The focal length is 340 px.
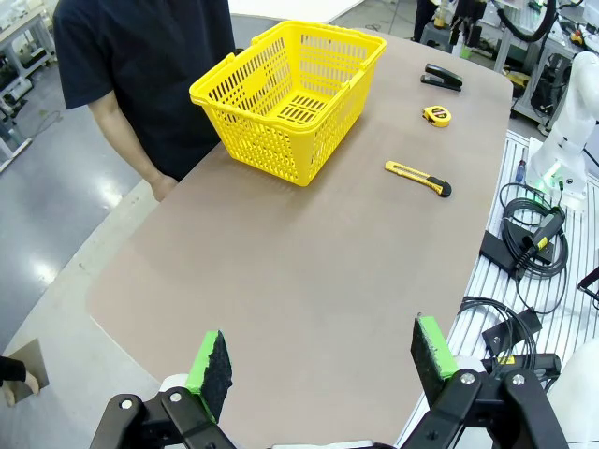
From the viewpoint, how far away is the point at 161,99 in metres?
0.698

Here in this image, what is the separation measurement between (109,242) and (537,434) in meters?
1.919

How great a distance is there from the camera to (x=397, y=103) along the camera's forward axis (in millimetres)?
793

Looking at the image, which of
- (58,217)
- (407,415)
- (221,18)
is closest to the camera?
(407,415)

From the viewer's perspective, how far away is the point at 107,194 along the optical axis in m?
1.918

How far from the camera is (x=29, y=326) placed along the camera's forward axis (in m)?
1.381

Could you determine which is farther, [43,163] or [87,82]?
[43,163]

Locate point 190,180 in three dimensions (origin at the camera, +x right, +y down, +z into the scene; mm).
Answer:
(-226, -99, 686)

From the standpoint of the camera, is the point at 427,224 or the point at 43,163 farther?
the point at 43,163

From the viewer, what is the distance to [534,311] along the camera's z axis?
2.006 feet

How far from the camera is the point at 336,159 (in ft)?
2.278

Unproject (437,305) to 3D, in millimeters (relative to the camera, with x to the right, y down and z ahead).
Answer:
(230, 129, 516)

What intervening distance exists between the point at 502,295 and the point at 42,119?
3708 millimetres

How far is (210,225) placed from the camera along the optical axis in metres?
0.622

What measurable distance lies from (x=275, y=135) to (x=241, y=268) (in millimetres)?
231

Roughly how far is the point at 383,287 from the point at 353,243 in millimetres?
95

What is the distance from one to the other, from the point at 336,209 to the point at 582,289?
1.970 feet

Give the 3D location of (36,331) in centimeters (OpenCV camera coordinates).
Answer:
(-139.4, 56.0, 136.8)

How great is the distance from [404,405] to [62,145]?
9.605 ft

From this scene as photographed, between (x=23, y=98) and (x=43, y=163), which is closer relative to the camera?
(x=43, y=163)

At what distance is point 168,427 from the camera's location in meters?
0.090

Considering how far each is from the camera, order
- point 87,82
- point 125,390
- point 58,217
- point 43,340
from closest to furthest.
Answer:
1. point 87,82
2. point 125,390
3. point 43,340
4. point 58,217

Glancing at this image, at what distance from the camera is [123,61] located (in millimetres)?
594
